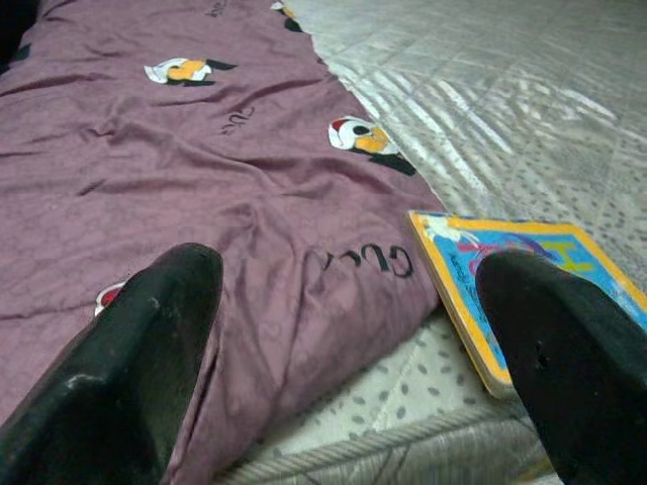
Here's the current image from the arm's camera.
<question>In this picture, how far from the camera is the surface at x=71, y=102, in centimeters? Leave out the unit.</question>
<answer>53.3</answer>
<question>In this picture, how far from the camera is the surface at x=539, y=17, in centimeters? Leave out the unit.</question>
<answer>101.9</answer>
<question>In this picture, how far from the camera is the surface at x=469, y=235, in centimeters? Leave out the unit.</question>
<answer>35.8</answer>
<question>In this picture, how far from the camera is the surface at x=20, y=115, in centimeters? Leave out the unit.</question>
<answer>51.5</answer>
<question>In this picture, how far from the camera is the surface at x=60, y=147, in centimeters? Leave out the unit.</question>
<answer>45.8</answer>
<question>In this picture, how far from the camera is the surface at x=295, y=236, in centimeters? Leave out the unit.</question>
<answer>30.0</answer>
